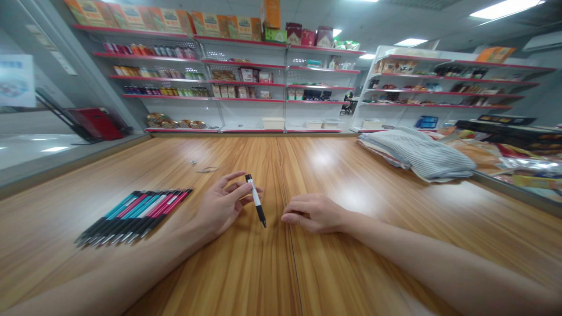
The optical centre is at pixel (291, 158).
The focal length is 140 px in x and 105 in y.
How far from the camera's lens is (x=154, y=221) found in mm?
254

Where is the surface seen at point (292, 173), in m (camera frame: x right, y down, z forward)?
(0.002, 0.062, 0.427)

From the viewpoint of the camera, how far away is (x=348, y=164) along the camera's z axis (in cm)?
50.2

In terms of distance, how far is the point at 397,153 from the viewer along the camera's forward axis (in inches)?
19.02

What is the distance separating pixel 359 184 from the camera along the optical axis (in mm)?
386

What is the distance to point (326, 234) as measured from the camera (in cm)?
24.6

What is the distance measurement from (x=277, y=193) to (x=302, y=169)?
5.97 inches

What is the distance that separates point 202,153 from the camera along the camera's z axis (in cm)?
52.7

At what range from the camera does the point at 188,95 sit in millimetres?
2245

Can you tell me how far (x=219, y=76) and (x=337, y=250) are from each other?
3010 mm

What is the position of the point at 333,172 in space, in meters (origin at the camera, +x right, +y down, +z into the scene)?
(0.136, 0.061, 0.440)

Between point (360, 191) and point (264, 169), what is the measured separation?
28.8 cm

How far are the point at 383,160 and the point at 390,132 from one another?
0.584 feet

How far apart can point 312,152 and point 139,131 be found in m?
3.670

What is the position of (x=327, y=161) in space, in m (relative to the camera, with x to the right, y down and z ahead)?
(0.132, 0.016, 0.510)

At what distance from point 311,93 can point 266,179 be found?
268.3 cm

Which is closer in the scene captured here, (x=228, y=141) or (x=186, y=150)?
(x=186, y=150)

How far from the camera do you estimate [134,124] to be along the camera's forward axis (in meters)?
2.567

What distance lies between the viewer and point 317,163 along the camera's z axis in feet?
1.638
